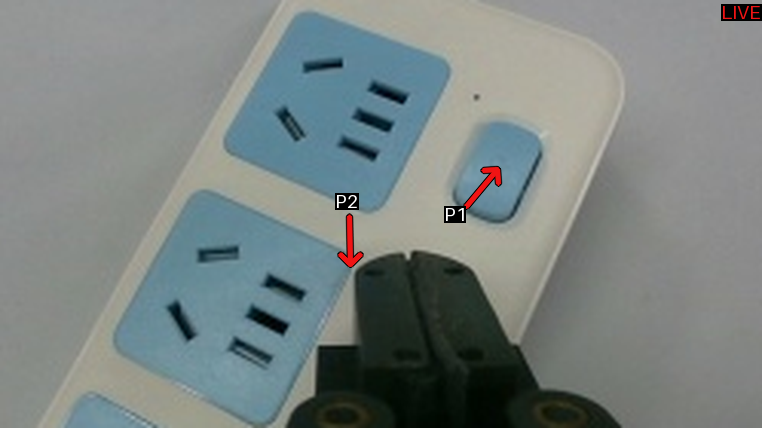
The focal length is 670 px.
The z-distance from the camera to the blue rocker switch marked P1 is 11.8 centimetres.
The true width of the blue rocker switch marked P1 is 1.2 centimetres.
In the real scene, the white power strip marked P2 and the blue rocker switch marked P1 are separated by 3.1 centimetres, point to point.
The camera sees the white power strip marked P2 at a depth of 11.8 centimetres.
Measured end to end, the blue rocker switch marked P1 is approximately 1.8 centimetres.
